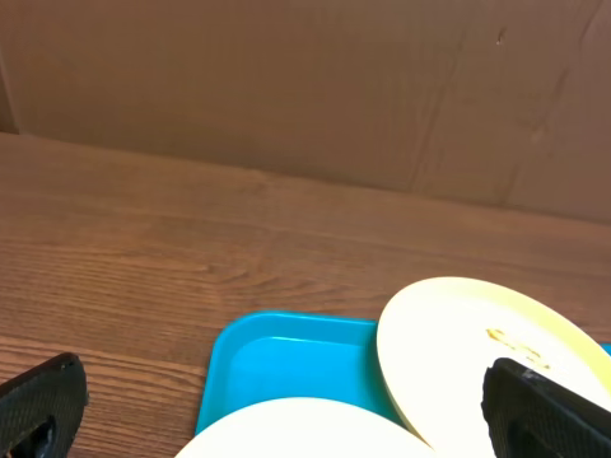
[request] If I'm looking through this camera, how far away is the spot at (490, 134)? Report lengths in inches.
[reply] It's roughly 22.6in from the lens.
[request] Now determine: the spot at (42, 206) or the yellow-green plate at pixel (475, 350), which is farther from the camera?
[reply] My answer is the spot at (42, 206).
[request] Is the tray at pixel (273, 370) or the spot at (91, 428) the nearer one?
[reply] The spot at (91, 428) is closer to the camera.
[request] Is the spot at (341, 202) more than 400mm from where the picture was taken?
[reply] yes
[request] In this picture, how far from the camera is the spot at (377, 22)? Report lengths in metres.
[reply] 0.506m.
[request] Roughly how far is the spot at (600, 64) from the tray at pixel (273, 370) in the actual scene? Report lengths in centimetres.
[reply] Roughly 54.1cm in a straight line.
